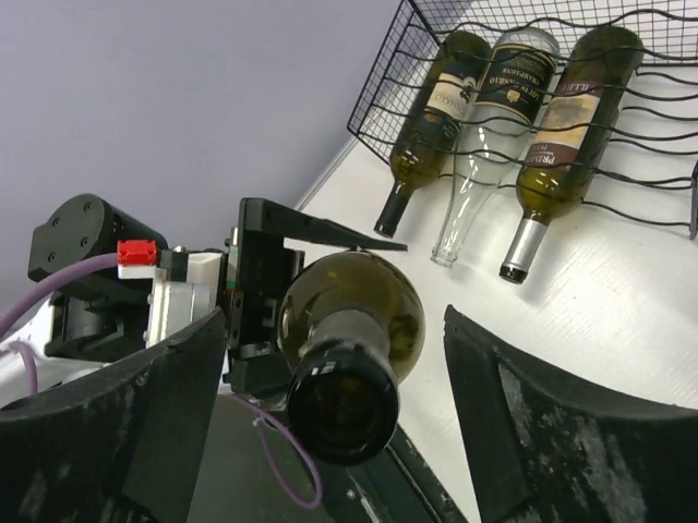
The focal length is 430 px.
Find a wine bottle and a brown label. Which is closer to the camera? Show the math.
Wine bottle: at (517, 76), depth ≈ 49.3 cm
Brown label: at (573, 106), depth ≈ 44.6 cm
Compare the depths: 44.6 < 49.3
Closer to the camera: brown label
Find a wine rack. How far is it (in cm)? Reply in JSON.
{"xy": [652, 147], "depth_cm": 46.7}
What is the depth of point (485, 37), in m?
0.631
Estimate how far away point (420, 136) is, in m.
0.564
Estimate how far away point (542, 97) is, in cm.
50.9
